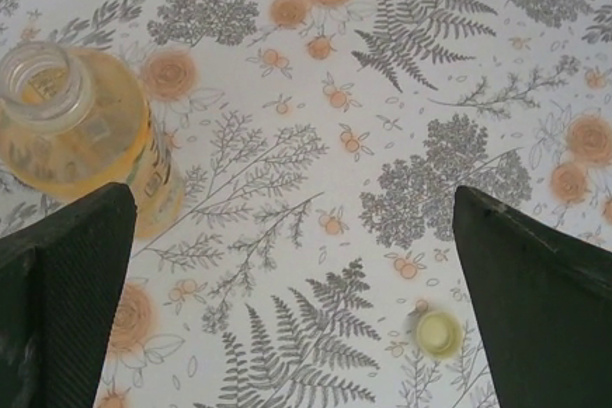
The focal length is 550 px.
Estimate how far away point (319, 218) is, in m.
0.387
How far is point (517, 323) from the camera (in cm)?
11.2
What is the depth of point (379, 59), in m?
0.429
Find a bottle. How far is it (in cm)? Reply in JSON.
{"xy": [75, 131], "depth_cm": 20.2}
